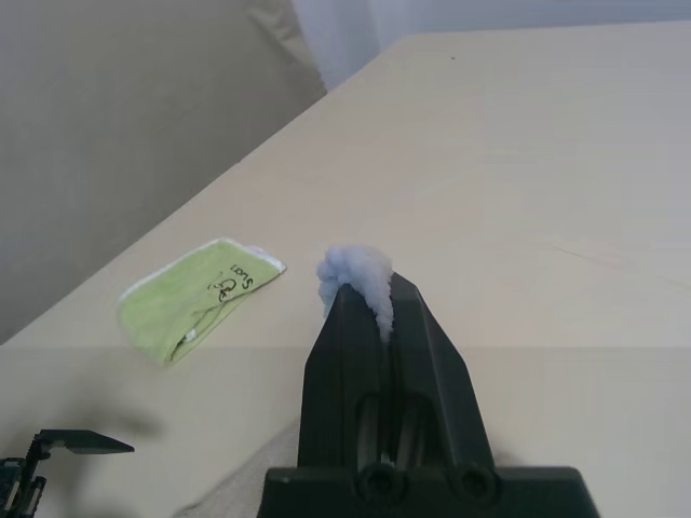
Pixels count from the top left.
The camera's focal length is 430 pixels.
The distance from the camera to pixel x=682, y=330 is 31 cm.
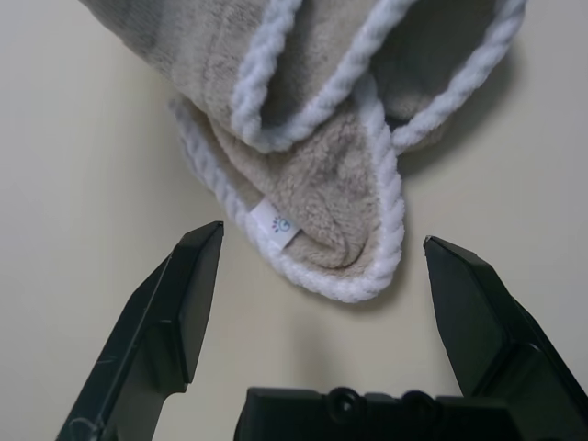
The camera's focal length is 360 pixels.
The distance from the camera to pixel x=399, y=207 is 14 cm.
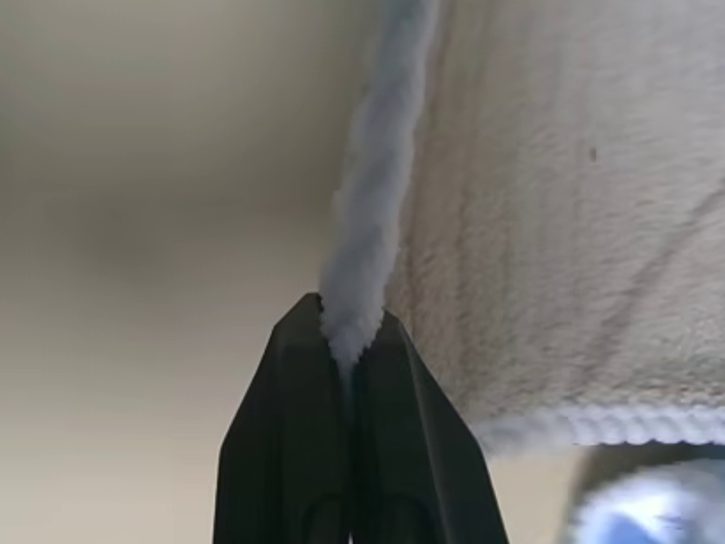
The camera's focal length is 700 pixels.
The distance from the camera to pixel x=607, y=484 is 22 cm.
